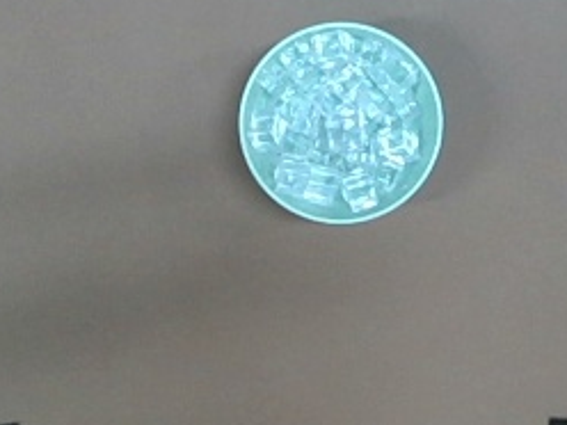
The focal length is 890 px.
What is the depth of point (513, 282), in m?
0.66
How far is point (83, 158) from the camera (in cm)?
63.8
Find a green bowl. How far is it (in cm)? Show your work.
Position in the image: (261, 163)
Edges: (238, 123), (442, 123)
Apparent size = 442 - 238 = 204 px
Actual size ~ 13.7 cm
Depth = focal length * actual size / apparent size = 890 * 13.7 / 204 = 59.8 cm
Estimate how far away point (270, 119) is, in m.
0.60
